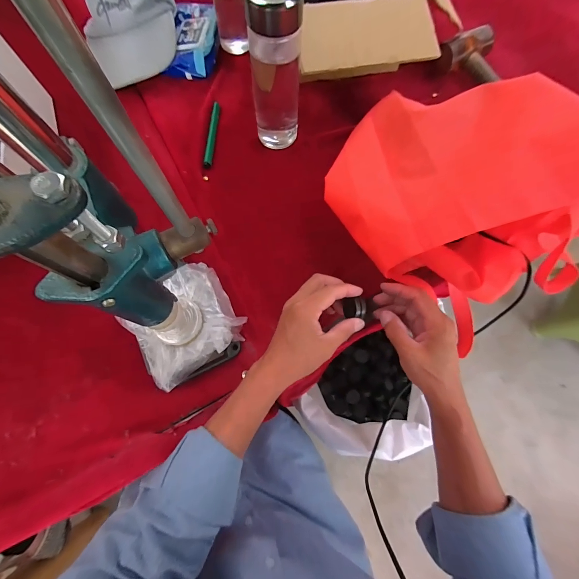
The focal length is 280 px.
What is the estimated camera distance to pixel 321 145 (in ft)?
1.567

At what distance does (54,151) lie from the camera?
0.205 metres

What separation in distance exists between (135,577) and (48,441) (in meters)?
0.205

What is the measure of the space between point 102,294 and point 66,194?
0.079m

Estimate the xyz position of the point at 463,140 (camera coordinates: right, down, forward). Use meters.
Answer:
(0.190, -0.162, 0.300)

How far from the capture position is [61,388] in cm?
35.3

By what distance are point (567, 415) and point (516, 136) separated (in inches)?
50.25

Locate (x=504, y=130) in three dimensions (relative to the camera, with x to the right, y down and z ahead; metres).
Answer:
(0.213, -0.157, 0.273)

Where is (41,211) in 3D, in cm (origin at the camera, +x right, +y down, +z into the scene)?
(-11.4, -3.6, 12.7)

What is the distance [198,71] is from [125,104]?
0.144 m

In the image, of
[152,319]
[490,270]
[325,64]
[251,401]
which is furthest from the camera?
[325,64]

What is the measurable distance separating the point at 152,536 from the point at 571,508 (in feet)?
4.564

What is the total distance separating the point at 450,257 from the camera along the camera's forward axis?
35.3 cm

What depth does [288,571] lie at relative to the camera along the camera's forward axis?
0.966 feet

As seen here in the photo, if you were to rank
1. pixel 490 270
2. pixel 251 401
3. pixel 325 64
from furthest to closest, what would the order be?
pixel 325 64 > pixel 490 270 > pixel 251 401

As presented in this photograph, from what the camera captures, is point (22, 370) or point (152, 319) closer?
point (152, 319)

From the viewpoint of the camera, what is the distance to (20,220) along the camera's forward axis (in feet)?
0.415

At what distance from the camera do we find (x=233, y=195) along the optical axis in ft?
1.473

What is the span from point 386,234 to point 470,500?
302mm

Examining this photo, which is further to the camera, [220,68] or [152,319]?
[220,68]

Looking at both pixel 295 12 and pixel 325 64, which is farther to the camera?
pixel 325 64

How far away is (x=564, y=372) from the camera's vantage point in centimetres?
106.4

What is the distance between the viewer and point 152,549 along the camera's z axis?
24.0 cm
